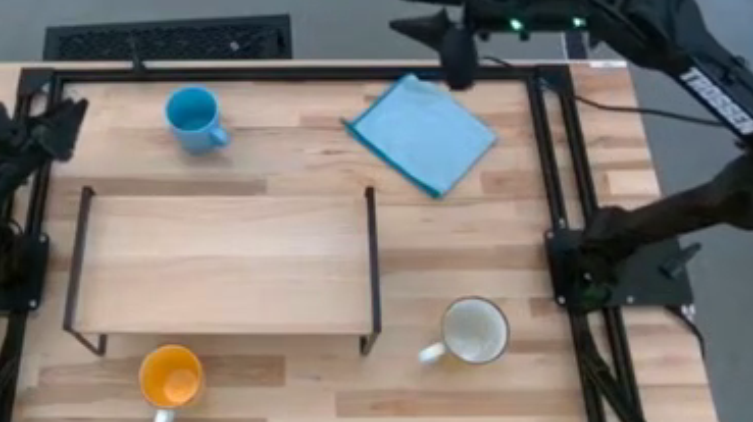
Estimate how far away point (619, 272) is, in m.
0.94
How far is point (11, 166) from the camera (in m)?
0.89
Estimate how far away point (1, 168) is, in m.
0.89
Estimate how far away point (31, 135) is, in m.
0.86
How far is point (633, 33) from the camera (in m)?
0.58
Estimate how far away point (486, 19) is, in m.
0.67
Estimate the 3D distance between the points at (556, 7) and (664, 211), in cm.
34.1
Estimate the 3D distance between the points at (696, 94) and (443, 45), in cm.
24.4
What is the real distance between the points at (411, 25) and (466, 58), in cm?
9.0
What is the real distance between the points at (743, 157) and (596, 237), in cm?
22.6
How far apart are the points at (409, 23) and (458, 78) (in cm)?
9.0
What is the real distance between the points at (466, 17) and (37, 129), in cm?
55.1
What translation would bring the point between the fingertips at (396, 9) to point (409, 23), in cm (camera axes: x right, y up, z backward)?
0.8, -2.3, 3.2
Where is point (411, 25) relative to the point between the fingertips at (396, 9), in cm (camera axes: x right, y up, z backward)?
0.9, -2.6, 3.5
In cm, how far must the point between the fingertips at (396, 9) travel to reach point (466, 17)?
9.2
